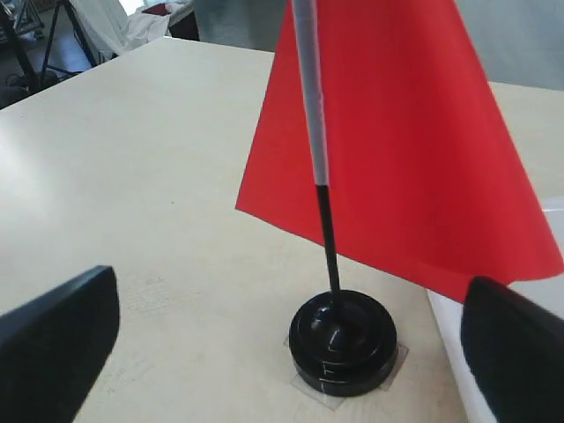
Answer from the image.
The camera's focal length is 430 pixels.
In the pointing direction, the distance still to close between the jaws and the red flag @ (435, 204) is 2.3 inches.
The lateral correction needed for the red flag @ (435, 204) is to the right.
